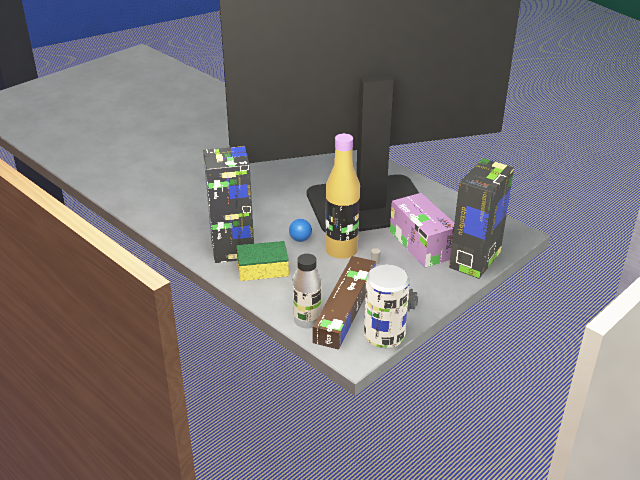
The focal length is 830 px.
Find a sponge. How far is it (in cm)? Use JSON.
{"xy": [262, 260], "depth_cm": 142.7}
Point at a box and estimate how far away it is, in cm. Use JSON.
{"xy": [480, 217], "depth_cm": 138.2}
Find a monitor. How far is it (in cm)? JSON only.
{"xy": [363, 81], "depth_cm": 145.2}
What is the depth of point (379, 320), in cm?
127.1
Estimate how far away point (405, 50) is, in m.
1.461
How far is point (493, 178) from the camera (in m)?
1.379
